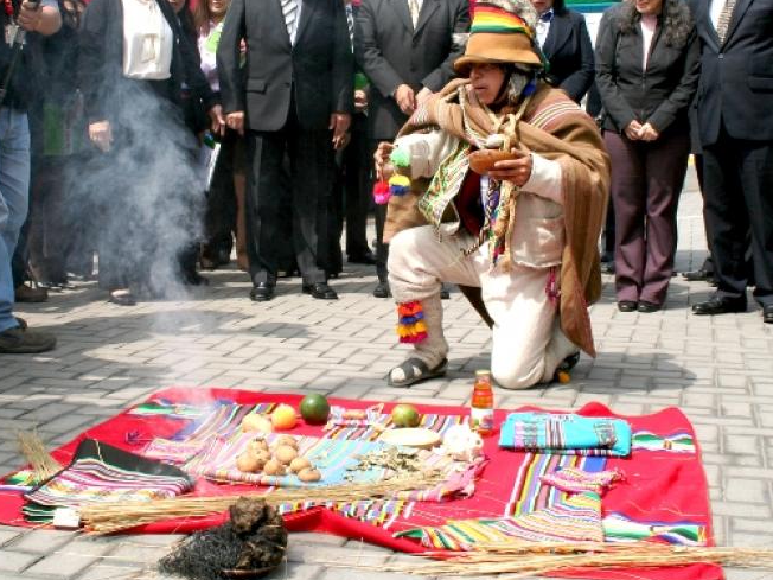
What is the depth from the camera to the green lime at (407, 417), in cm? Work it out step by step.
Edges: (390, 416), (421, 416)
Actual span across the view ≈ 11.8 cm
Span in pixels = 421 − 390 = 31 px
Focal length ≈ 1100 px
Distance = focal length × actual span ÷ span in pixels = 1100 × 11.8 ÷ 31 = 418.7 cm
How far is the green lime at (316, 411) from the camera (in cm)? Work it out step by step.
Edges: (314, 393), (314, 425)
Actual span across the view ≈ 12.7 cm
Span in pixels = 425 − 393 = 32 px
Distance = focal length × actual span ÷ span in pixels = 1100 × 12.7 ÷ 32 = 436.6 cm
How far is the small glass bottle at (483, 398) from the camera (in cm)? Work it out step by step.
Edges: (482, 370), (482, 435)
Actual span across the view ≈ 25.2 cm
Span in pixels = 435 − 370 = 65 px
Distance = focal length × actual span ÷ span in pixels = 1100 × 25.2 ÷ 65 = 426.5 cm
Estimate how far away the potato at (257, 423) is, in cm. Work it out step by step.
Edges: (240, 423), (272, 427)
Actual span across the view ≈ 12.3 cm
Span in pixels = √((272 − 240)² + (427 − 423)²) = 32 px
Distance = focal length × actual span ÷ span in pixels = 1100 × 12.3 ÷ 32 = 422.8 cm
